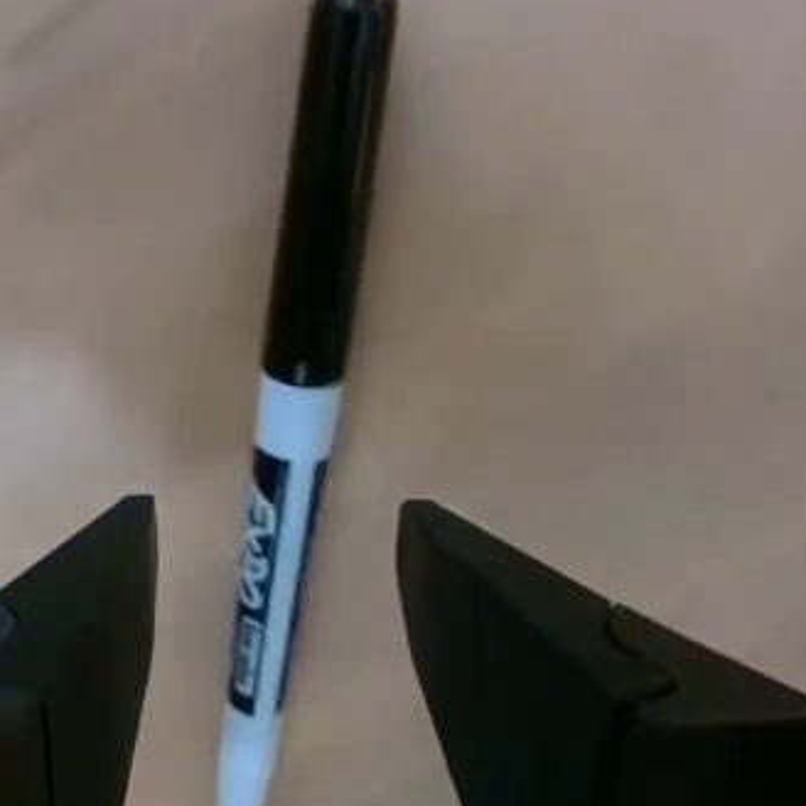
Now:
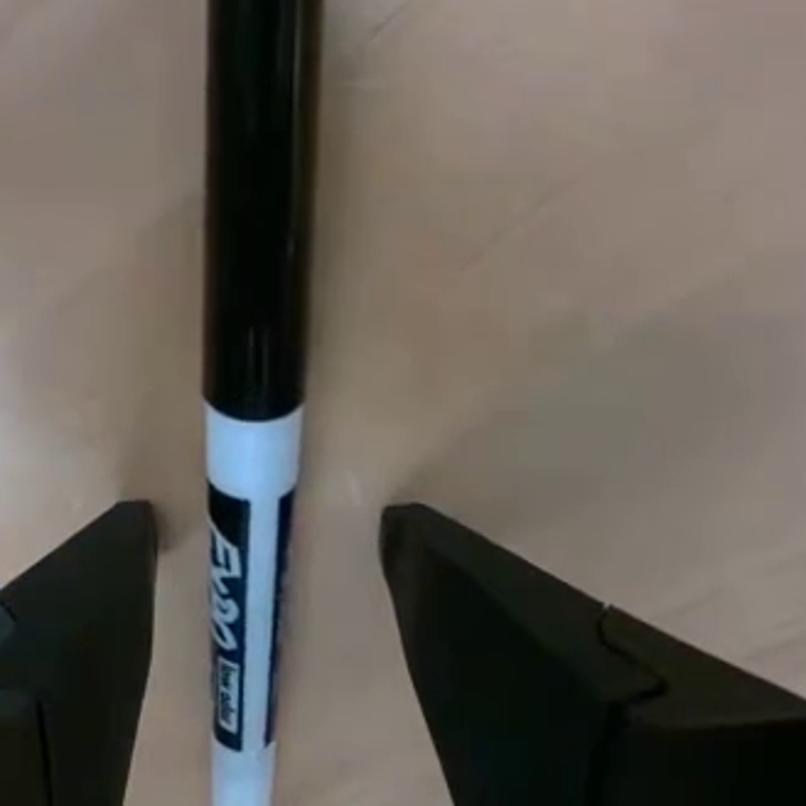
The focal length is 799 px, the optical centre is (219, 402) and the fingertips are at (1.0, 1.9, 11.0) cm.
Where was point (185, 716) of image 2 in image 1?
[201, 682]
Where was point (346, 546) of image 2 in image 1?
[367, 531]
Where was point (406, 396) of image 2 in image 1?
[438, 393]
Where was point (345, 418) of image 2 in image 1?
[379, 412]
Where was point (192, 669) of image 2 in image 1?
[214, 633]
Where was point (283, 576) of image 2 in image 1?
[311, 542]
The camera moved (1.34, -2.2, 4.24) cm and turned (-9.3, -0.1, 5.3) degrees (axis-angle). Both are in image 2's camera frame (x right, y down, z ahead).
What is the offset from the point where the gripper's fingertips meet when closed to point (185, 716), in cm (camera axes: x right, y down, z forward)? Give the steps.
Match in image 1: (201, 682)
Lens distortion: small
Without the rotation = (201, 682) rotated by (9.3, 0.1, -5.3) degrees = (222, 544)
Parallax in y = 544 - 716 = -172 px
Pixels from centre = 544 - 402 = 142 px
Depth = (focal length * move down - pixels from centre * move ahead) / parallax = (799 * (-2.2) - 142 * 4.24) / (-172) = (-1757.8 - 602.08) / (-172) = -2359.88 / (-172) = 13.7 cm
Right of the camera = (x - centre x) * depth / focal length = (185 - 219) * 13.7 / 799 = -0.6 cm
Down from the camera = (y - centre y) * depth / focal length = (716 - 402) * 13.7 / 799 = 5.4 cm
Offset = (right, down, depth) - fingertips = (-0.6, 5.4, 13.7) - (1.0, 1.9, 11.0) = (-1.6, 3.5, 2.7) cm
Between the fingers? no
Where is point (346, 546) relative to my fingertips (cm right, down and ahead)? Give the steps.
Match in image 1: (367, 531)
Lens distortion: small
Without the rotation = (367, 531) rotated by (9.3, 0.1, -5.3) degrees = (372, 386)
Parallax in y = 386 - 546 = -160 px
Pixels from centre = 386 - 402 = -16 px
Depth = (focal length * move down - pixels from centre * move ahead) / parallax = (799 * (-2.2) - (-16) * 4.24) / (-160) = (-1757.8 - (-67.84)) / (-160) = -1689.96 / (-160) = 10.6 cm
Right of the camera = (x - centre x) * depth / focal length = (346 - 219) * 10.6 / 799 = 1.7 cm
Down from the camera = (y - centre y) * depth / focal length = (546 - 402) * 10.6 / 799 = 1.9 cm
Offset = (right, down, depth) - fingertips = (1.7, 1.9, 10.6) - (1.0, 1.9, 11.0) = (0.7, 0.0, -0.4) cm
Between the fingers? yes
